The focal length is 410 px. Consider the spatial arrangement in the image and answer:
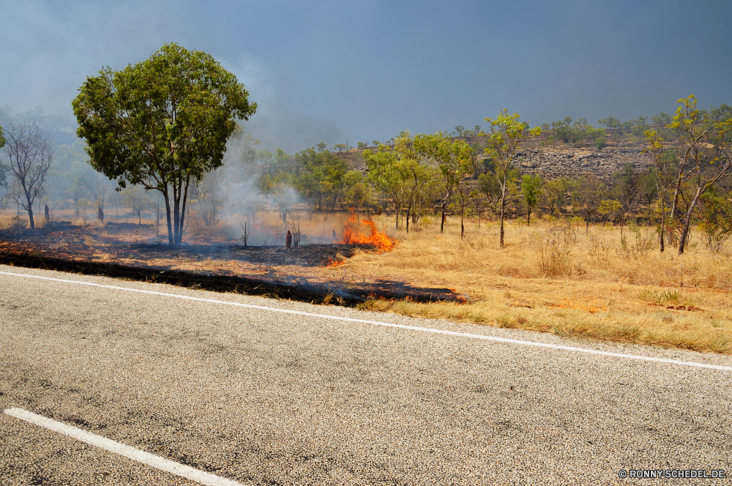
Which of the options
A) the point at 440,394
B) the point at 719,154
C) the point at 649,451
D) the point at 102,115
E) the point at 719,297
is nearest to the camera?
the point at 649,451

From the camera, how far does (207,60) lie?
58.6 feet

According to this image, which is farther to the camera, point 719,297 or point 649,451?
point 719,297

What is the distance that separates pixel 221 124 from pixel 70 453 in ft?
54.3

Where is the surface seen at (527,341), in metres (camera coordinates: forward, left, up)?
(5.39, -2.11, -1.29)

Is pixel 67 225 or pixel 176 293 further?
pixel 67 225

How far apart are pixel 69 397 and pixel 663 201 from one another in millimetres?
23533

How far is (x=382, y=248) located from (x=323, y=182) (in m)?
33.7

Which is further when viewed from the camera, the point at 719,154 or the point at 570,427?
the point at 719,154

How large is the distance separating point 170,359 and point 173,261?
981cm

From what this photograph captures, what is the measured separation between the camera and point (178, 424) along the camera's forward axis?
130 inches

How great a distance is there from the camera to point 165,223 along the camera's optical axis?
1502 inches

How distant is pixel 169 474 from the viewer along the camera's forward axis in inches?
107

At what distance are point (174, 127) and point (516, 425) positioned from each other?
1756 centimetres

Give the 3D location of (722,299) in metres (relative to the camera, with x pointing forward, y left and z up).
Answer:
(9.26, -8.02, -1.28)

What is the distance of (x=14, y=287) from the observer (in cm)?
808

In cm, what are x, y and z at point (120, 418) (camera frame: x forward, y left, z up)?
(339, 203, -145)

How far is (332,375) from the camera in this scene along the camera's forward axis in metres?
4.25

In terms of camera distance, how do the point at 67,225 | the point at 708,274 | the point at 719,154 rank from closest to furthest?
the point at 708,274 → the point at 67,225 → the point at 719,154

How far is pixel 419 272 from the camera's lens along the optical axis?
13.0 meters

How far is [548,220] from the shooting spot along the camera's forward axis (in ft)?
146

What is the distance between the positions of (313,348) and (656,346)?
14.4 ft

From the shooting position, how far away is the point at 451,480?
2.69m
